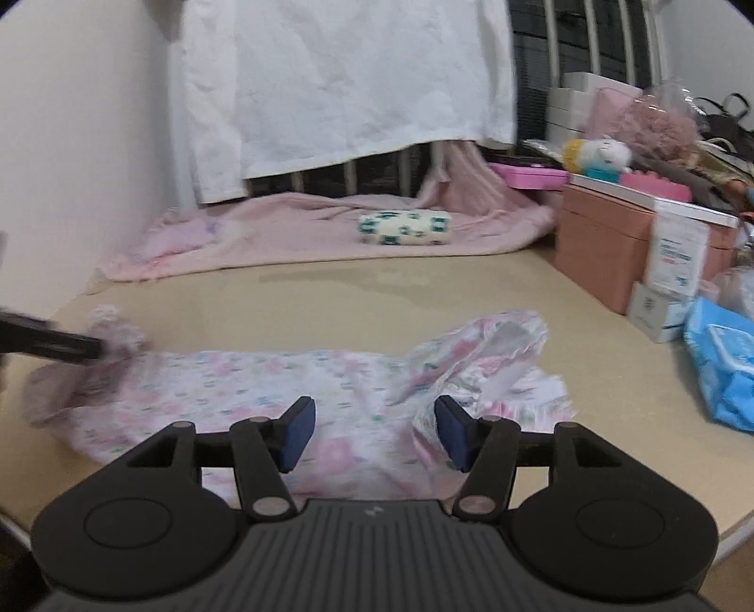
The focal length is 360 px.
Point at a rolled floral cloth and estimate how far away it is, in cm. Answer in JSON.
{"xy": [405, 229], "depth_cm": 53.6}
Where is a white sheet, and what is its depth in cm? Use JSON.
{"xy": [340, 79], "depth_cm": 63.1}
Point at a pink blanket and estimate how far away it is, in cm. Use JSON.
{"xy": [307, 235], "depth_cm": 62.8}
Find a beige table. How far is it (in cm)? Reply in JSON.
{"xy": [424, 287], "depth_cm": 42.8}
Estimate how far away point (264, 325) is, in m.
0.361
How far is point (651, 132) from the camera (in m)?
0.351
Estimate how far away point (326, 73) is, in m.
0.626
